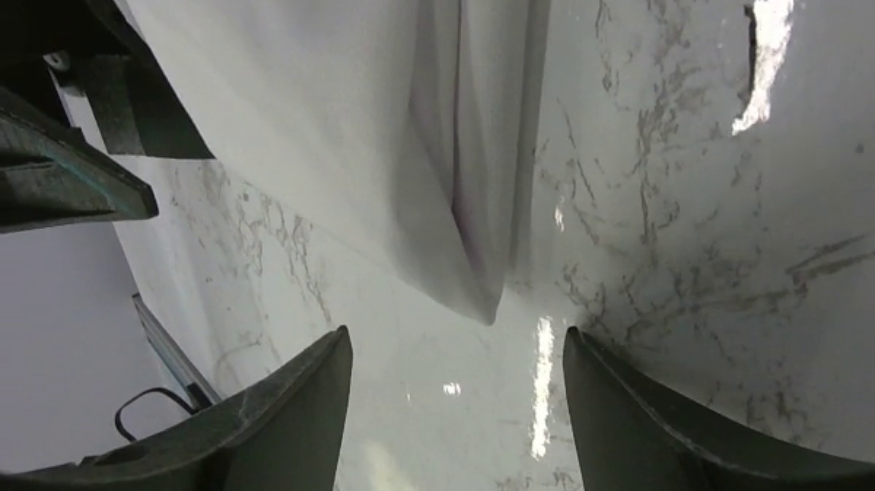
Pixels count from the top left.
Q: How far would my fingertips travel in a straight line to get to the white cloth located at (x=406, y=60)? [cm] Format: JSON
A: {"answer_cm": 7.1}
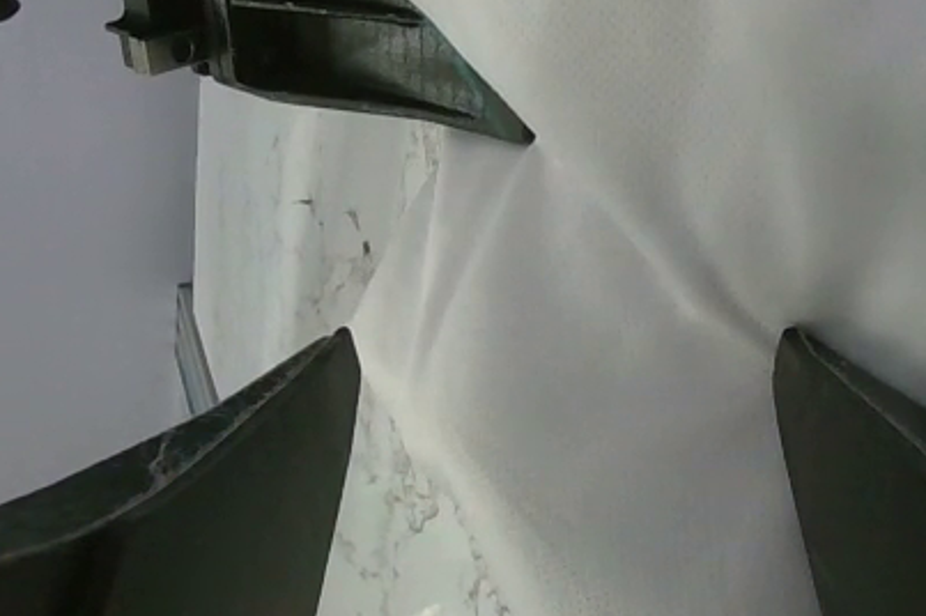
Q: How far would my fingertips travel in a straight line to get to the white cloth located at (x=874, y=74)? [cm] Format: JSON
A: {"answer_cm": 6.5}
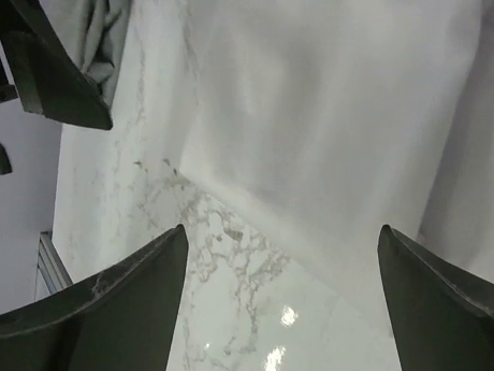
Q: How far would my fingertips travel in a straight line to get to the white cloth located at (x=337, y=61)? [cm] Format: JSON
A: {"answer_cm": 11.1}
